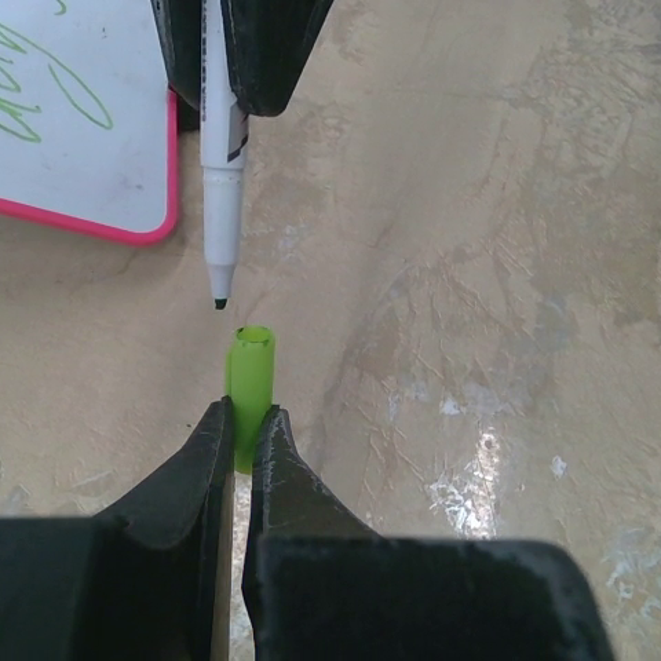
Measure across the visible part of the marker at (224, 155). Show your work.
Physical span ≈ 5.7 cm
Opposite edges: (224, 29), (224, 307)
Span in the image = 307 - 29 = 278 px
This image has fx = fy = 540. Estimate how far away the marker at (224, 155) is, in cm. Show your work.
Distance = focal length · physical span / span in the image = 540 · 5.7 / 278 = 11.1 cm
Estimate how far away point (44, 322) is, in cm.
29.3
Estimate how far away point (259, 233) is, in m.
0.31
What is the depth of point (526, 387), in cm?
26.1
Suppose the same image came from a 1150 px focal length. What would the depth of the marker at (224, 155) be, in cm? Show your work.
Distance = focal length · physical span / span in the image = 1150 · 5.7 / 278 = 23.6 cm
